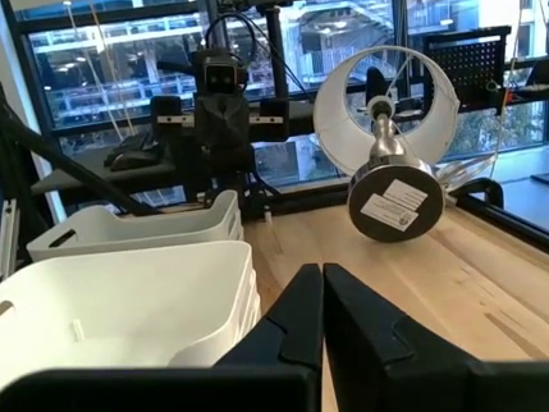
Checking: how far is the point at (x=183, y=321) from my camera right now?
36.2 centimetres

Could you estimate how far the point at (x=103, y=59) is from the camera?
347.5 centimetres

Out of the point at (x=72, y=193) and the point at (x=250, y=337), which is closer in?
the point at (x=250, y=337)

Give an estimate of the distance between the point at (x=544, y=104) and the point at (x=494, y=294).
401.6 centimetres

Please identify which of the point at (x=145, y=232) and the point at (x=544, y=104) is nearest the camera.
the point at (x=145, y=232)

